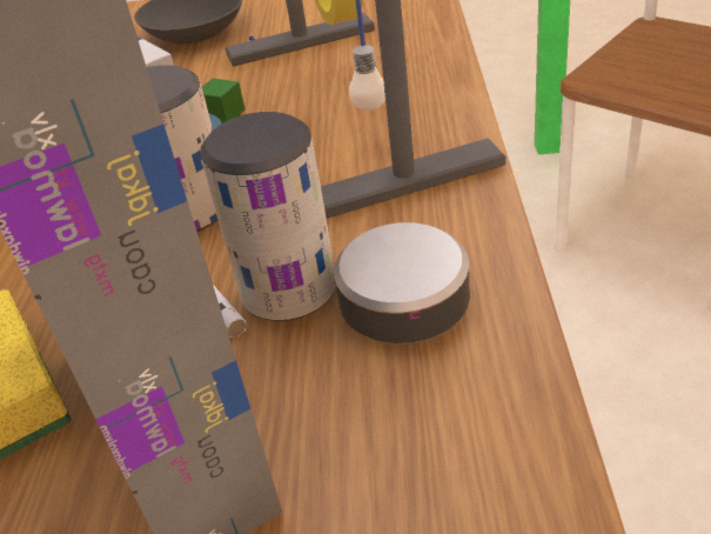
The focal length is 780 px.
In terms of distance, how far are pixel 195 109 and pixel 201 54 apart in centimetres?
33.0

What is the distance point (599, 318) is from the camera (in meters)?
1.766

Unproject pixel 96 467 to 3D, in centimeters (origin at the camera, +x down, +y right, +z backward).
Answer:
(11.1, -14.4, -43.8)

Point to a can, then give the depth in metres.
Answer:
[270, 213], 0.449 metres

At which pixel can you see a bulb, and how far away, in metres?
(366, 80), 0.606 metres

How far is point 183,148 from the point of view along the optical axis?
54.8 centimetres

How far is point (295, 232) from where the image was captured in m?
0.464

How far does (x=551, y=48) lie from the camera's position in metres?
2.072

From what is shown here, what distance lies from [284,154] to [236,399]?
6.02 inches

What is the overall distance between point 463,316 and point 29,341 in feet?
0.869

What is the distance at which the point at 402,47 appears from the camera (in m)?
0.532

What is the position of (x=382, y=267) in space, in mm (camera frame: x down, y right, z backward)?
(0, 17, -485)

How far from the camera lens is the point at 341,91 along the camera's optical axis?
744 mm

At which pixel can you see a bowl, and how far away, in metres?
(189, 13), 0.920 metres

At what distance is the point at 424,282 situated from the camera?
0.470 m

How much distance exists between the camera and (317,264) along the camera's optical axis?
1.607 feet

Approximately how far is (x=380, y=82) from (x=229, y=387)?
0.347 meters
